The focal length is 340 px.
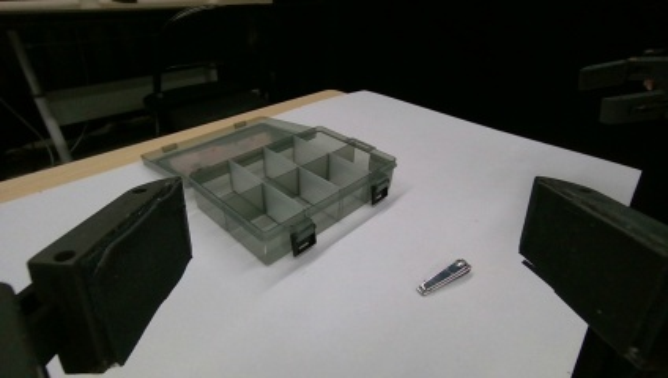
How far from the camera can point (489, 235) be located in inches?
14.13

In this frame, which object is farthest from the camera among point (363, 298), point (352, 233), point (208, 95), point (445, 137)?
point (208, 95)

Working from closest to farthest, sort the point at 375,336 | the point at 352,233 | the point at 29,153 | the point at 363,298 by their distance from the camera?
the point at 375,336
the point at 363,298
the point at 352,233
the point at 29,153

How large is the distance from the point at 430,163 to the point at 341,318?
0.293 m

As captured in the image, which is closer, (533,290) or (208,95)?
(533,290)

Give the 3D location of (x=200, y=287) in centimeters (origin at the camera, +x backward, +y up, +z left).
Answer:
(-28.2, -8.1, 11.0)

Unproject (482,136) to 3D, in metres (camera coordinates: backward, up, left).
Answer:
(-0.579, 0.090, -0.252)

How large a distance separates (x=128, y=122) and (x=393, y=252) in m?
1.605

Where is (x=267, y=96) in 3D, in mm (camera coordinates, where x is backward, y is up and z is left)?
(-1357, 367, 267)

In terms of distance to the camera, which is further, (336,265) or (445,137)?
(445,137)

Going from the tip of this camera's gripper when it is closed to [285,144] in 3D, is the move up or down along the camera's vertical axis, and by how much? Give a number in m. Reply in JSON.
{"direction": "up", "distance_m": 0.060}

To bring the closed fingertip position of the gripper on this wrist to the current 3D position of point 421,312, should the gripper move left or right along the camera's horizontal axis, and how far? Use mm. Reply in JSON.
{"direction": "right", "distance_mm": 60}

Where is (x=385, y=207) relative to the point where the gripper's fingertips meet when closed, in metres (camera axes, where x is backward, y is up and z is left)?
(-0.281, -0.018, -0.049)

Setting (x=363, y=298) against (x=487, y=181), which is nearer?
(x=363, y=298)

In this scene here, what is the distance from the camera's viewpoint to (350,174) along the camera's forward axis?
0.395 metres

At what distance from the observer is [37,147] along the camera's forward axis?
4.551 feet

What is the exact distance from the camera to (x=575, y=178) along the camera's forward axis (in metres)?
0.468

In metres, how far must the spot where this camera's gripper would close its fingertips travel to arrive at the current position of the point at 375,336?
0.178

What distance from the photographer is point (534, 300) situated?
0.289 m

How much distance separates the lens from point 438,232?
36.0cm

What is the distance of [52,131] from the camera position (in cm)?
130.2

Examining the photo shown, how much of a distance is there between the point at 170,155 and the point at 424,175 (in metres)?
0.338

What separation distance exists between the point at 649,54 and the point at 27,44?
1.642m

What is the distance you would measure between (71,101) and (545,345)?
1652 millimetres

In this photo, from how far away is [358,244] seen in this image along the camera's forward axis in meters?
0.336

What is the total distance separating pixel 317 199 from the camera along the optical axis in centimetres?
37.5

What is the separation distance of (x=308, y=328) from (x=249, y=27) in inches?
45.57
